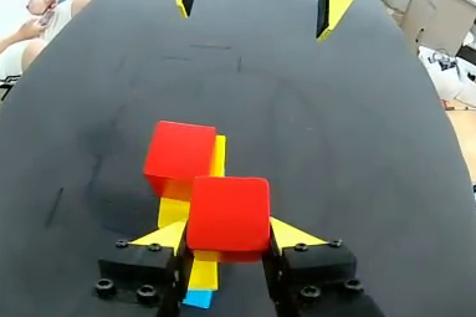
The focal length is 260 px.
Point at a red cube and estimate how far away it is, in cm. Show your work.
Pixel: (183, 147)
Edge pixels: (171, 198), (185, 124)
Apparent size = √((185 - 171)² + (198 - 124)²) = 75 px
True size ≈ 3.8 cm
Depth = focal length · true size / apparent size = 260 · 3.8 / 75 = 13.2 cm
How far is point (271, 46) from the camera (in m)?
0.375
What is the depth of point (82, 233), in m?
0.199
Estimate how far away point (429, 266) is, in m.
0.177
